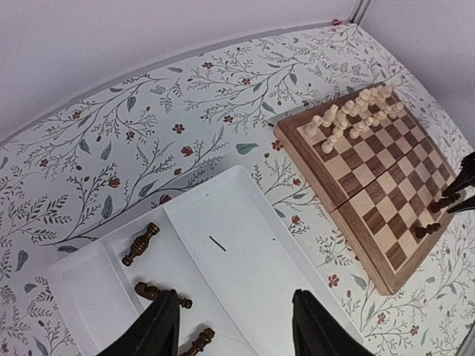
1. The board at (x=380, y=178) - right of the hand or not? Return a boolean.
True
2. Is the gripper more to the left than the dark pawn at (x=421, y=231) is? Return a boolean.
True
3. Estimate the straight-line distance from the gripper tips to the white tray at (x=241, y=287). Tell me briefly.
Distance from the fingertips to the white tray: 0.19 meters.
4. How much more must the gripper move forward for its fingers to be level with the dark pawn at (x=421, y=231)? Use a full sentence.
Along the tool axis, the dark pawn at (x=421, y=231) sits beyond the tool tip by 0.16 meters.
